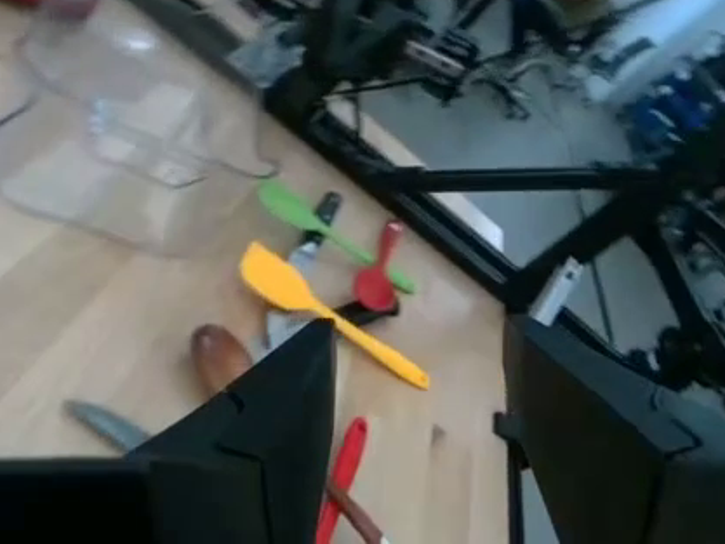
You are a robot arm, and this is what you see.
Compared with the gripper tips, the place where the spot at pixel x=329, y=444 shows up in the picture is lower.
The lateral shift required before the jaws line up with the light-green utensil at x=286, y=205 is 8.1cm left.
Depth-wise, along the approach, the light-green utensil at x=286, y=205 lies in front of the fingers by 39.1cm.
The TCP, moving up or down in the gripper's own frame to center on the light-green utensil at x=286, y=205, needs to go 9.2cm down.
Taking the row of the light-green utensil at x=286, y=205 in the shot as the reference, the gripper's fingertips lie below it.
